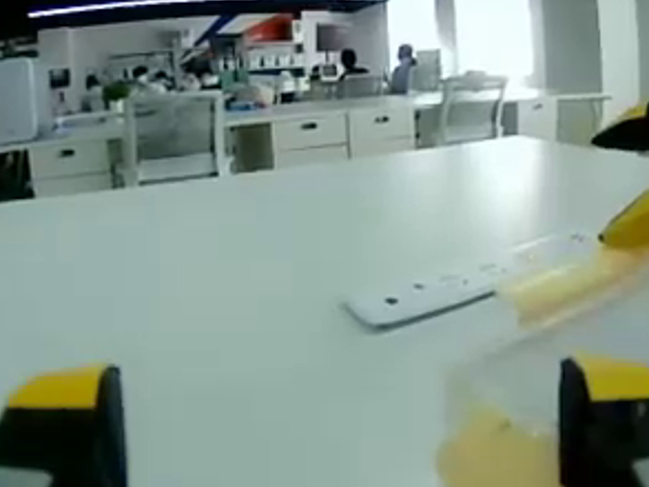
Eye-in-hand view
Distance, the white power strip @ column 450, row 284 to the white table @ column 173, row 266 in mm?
265 mm
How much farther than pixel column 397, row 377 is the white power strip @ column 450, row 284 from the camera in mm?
101 mm
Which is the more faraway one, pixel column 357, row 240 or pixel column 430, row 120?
Pixel column 430, row 120
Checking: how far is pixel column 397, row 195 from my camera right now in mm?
653 mm
